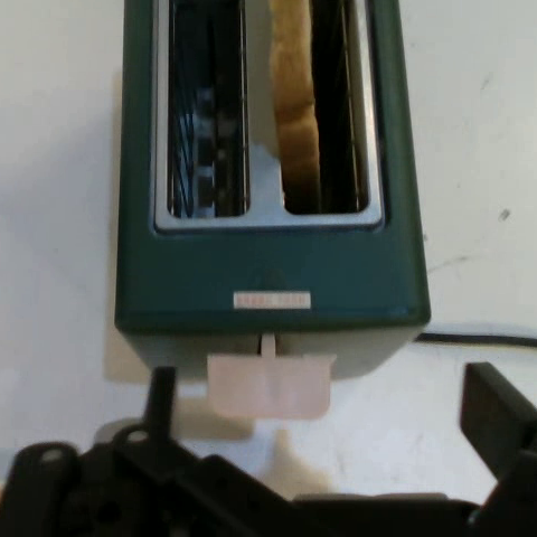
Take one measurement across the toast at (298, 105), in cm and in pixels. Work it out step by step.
Physical span ≈ 1.6 cm
Edge pixels: (273, 107), (314, 105)
Span in the image = √((314 - 273)² + (107 - 105)²) = 41 px
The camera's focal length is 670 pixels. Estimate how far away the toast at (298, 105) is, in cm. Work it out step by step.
Distance = focal length × physical span / span in the image = 670 × 1.6 / 41 = 26.1 cm
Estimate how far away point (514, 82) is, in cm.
45.4
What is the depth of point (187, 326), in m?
0.266
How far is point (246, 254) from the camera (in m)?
0.269
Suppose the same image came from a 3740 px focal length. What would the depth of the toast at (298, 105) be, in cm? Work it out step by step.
Distance = focal length × physical span / span in the image = 3740 × 1.6 / 41 = 146.0 cm
